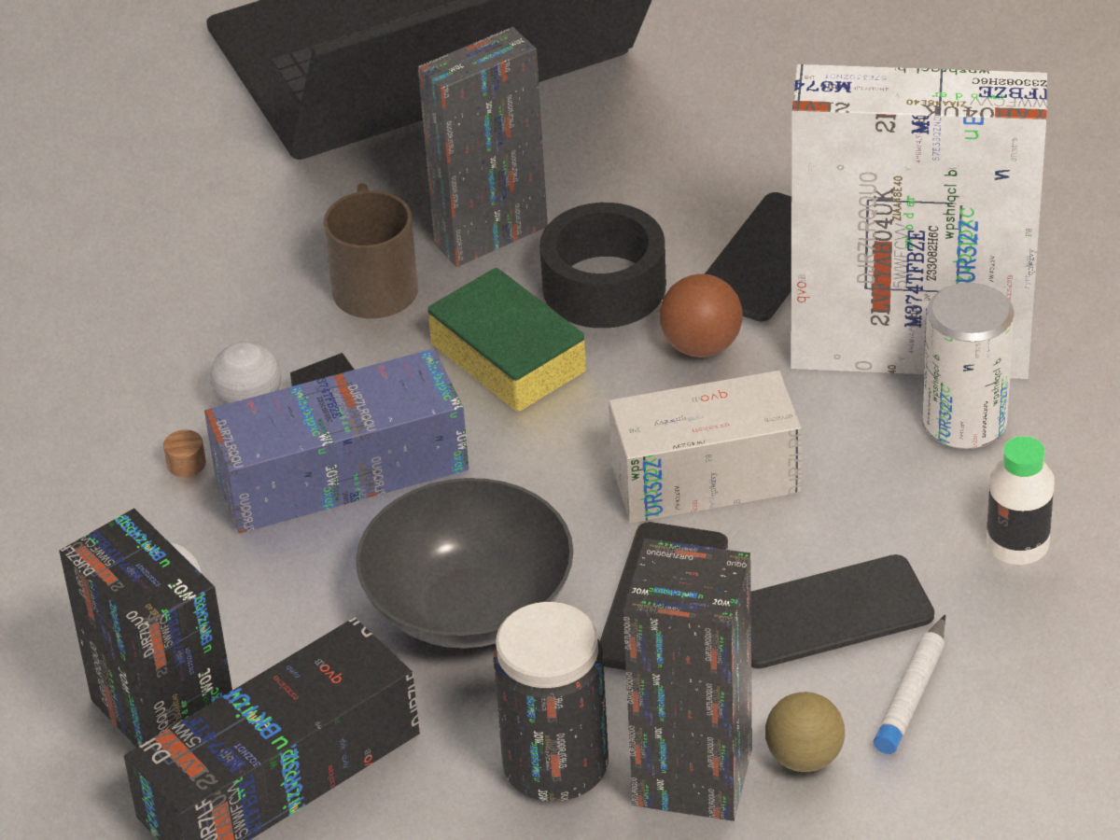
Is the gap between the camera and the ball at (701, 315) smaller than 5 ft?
nope

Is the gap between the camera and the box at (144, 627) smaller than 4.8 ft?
nope

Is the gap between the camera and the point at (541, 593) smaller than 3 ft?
nope

